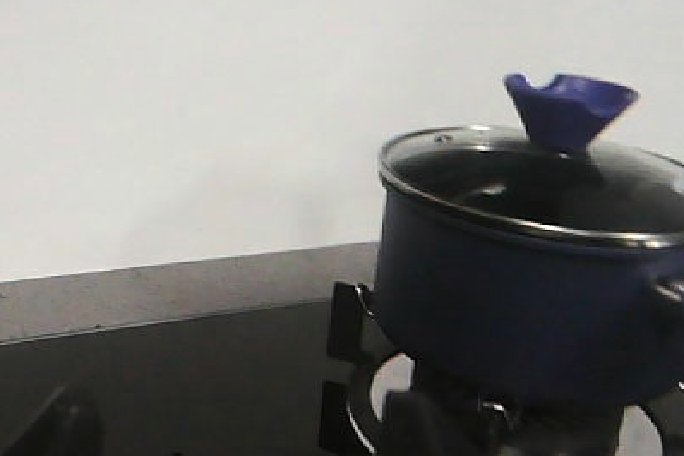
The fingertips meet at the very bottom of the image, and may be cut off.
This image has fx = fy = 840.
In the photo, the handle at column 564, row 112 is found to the right of the gripper.
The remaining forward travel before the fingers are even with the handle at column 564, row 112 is 270 millimetres.
